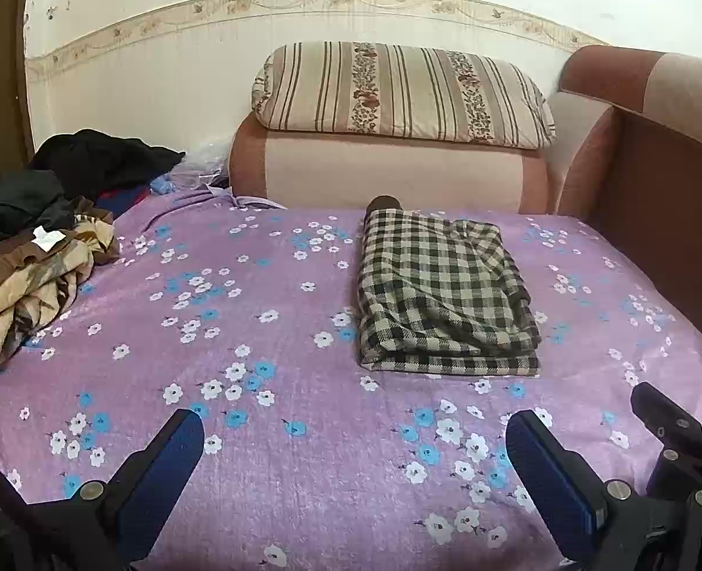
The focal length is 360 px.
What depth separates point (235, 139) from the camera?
818 millimetres

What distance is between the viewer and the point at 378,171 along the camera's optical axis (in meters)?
0.790

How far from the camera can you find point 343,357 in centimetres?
39.6

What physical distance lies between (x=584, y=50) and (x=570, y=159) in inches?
18.12

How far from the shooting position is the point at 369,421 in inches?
12.58

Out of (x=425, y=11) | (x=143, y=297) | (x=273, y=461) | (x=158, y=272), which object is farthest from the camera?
(x=425, y=11)

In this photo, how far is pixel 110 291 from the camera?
0.478m

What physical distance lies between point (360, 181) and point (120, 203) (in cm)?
56.6

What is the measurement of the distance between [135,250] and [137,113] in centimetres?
65.5

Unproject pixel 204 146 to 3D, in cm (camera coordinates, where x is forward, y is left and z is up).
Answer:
(95.5, 43.6, 42.2)

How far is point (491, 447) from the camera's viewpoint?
0.951ft

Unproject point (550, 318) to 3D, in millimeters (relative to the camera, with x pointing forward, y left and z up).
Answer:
(466, -292, -45)

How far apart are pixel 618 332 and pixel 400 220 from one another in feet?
1.303

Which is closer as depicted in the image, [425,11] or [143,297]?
[143,297]

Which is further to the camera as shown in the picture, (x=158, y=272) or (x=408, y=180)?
(x=408, y=180)

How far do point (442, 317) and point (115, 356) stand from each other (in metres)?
0.397

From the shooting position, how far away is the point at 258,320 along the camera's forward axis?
444 mm

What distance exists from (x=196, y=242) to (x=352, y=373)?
0.421 meters

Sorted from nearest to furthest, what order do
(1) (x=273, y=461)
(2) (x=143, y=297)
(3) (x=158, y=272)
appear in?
(1) (x=273, y=461) < (2) (x=143, y=297) < (3) (x=158, y=272)

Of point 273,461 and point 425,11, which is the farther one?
point 425,11

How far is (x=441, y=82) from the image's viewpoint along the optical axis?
76.9 cm

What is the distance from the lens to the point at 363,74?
0.756 metres

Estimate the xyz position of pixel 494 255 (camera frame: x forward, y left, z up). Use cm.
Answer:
(48.6, -20.6, 4.5)
